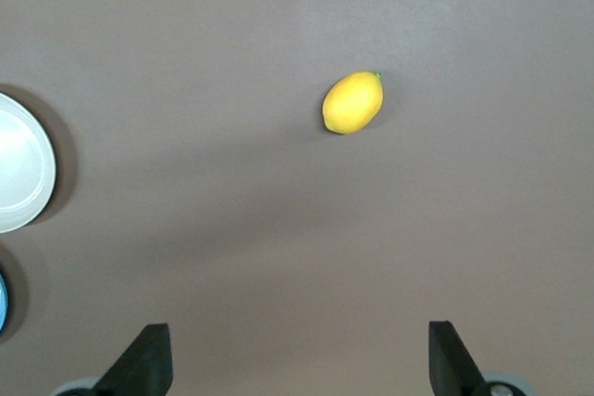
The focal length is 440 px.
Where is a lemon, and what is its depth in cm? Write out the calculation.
Location: (353, 103)
Opposite edges: (324, 102), (382, 102)
Span in the image = 382 - 324 = 58 px
Actual span: about 7.1 cm
Distance = focal length * actual span / span in the image = 440 * 7.1 / 58 = 53.9 cm
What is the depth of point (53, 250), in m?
0.622
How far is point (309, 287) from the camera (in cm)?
63.4
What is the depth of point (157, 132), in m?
0.590
